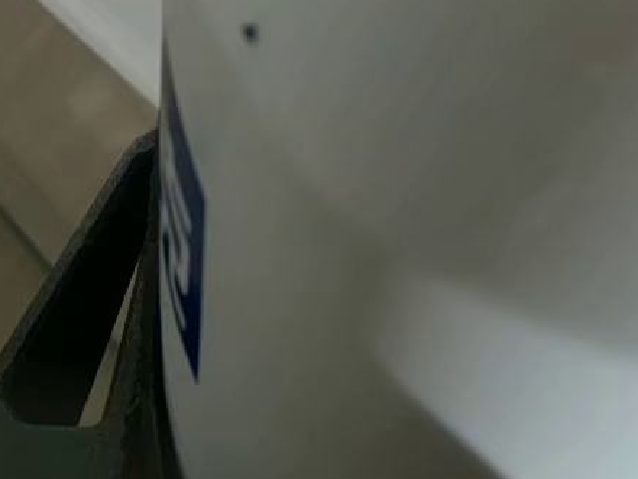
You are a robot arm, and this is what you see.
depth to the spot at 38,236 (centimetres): 68
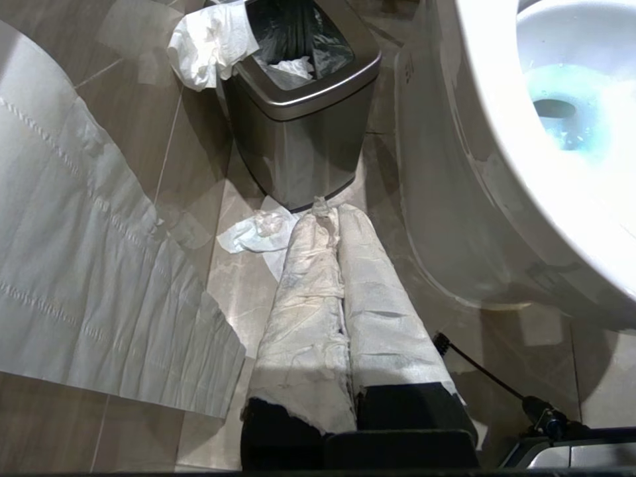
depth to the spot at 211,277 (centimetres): 76
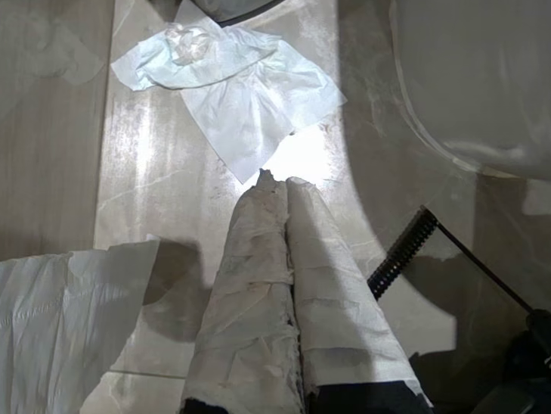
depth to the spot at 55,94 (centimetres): 45
